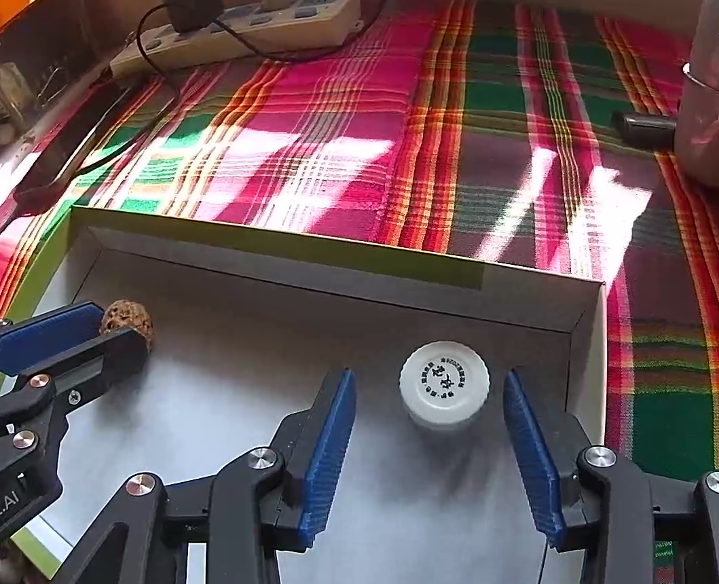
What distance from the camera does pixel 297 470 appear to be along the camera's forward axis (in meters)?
0.079

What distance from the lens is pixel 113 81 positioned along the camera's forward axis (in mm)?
329

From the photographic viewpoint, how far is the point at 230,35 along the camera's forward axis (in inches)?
11.36

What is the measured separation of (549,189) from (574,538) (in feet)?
0.516

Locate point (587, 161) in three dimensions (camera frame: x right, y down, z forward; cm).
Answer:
(11.5, -6.7, 18.3)

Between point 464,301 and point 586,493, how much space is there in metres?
0.079

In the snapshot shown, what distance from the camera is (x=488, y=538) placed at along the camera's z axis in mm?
108

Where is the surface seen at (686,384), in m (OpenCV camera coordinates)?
(0.119, 0.037, 0.117)

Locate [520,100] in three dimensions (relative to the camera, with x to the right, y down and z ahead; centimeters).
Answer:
(9.2, -11.4, 21.5)

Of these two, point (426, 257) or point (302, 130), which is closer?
point (426, 257)

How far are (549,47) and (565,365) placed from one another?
0.252 meters

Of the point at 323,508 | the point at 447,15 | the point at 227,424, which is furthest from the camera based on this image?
the point at 447,15

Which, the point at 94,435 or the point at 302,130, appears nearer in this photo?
the point at 94,435

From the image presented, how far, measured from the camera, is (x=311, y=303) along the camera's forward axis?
0.529ft

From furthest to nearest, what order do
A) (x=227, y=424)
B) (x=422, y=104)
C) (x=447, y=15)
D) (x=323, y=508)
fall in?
1. (x=447, y=15)
2. (x=422, y=104)
3. (x=227, y=424)
4. (x=323, y=508)

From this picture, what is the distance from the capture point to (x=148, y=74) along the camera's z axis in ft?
1.061

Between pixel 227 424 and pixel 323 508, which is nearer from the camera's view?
pixel 323 508

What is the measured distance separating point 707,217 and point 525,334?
0.412 feet

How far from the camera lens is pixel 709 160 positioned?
141mm

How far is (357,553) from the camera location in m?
0.113

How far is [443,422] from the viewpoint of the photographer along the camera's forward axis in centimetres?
11.3

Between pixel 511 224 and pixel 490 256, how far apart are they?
0.020m

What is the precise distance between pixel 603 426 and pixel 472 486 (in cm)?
4.8
